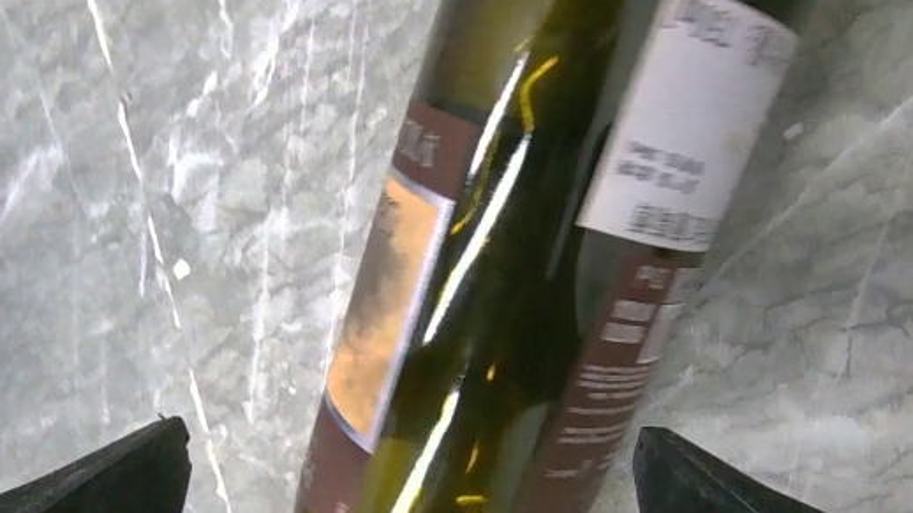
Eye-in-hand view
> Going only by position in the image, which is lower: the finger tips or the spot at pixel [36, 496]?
the spot at pixel [36, 496]
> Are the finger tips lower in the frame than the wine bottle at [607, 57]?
yes
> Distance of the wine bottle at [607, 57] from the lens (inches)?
~5 inches
